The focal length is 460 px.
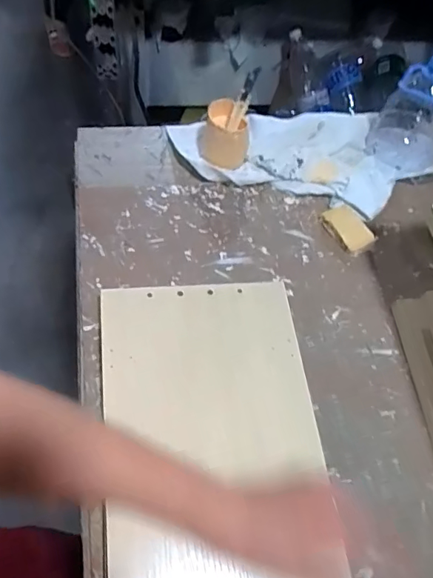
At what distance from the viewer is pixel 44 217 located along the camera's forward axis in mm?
1620

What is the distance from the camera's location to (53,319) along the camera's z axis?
145.4 cm

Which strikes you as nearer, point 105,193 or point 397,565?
point 397,565

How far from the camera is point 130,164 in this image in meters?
0.641

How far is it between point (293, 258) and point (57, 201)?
1.272 meters

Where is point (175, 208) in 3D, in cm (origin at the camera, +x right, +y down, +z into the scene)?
(-5.3, -9.8, 59.7)

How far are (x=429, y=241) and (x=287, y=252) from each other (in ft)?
0.609

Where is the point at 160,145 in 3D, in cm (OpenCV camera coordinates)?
(-7.9, -19.3, 66.6)

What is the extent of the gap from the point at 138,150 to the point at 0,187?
1686 millimetres

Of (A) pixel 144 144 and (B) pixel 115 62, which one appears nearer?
(A) pixel 144 144

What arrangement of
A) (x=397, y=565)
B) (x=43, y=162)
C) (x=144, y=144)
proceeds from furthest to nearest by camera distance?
(x=43, y=162), (x=144, y=144), (x=397, y=565)

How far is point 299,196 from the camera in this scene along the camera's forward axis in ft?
2.084

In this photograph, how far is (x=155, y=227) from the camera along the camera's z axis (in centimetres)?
57.7

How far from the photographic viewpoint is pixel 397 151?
2.225ft

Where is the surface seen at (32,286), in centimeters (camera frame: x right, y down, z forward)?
(-61.8, -0.3, 151.8)

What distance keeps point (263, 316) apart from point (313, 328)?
0.239 feet

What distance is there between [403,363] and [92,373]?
339 mm

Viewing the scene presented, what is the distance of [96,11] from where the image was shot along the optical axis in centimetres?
109.5

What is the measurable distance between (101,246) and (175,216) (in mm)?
101

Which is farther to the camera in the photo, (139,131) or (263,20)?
(263,20)

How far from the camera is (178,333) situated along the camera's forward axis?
0.464 m

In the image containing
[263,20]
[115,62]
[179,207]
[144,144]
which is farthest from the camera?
[263,20]

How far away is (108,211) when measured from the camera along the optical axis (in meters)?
0.581
